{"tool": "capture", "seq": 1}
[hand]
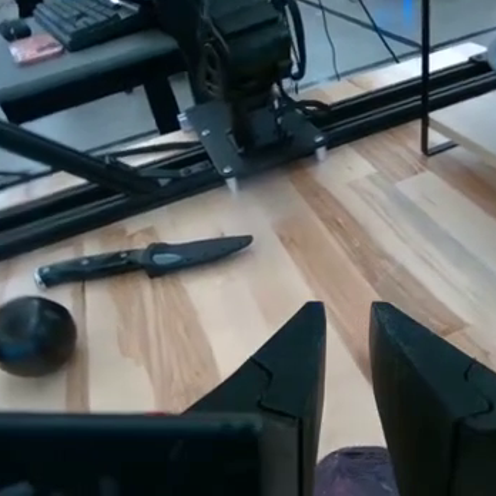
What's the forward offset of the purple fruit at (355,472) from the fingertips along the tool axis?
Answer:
around 61 mm
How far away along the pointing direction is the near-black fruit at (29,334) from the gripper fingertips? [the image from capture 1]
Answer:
around 176 mm
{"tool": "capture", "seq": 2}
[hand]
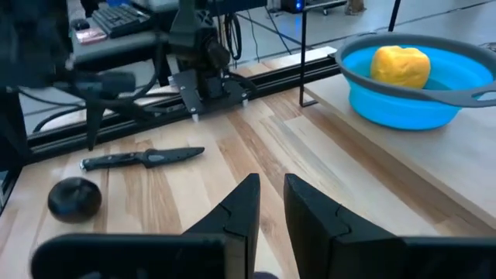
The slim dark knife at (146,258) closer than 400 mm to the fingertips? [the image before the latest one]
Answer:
yes
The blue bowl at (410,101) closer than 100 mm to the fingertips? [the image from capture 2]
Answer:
no
